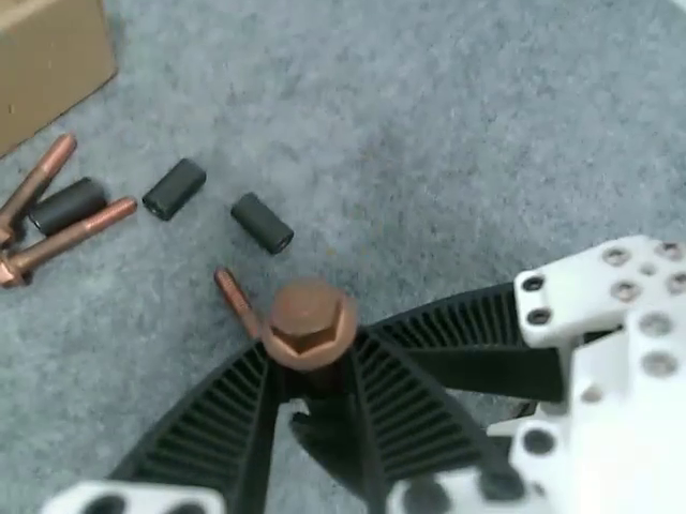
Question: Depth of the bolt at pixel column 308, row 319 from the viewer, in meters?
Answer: 0.100

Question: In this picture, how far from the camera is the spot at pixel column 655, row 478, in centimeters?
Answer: 7.9

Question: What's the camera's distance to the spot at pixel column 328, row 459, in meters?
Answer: 0.130

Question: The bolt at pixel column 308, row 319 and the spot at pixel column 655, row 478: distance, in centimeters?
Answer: 6.6

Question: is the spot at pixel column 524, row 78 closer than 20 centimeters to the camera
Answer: nope

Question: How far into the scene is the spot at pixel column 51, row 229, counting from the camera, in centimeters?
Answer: 24.4

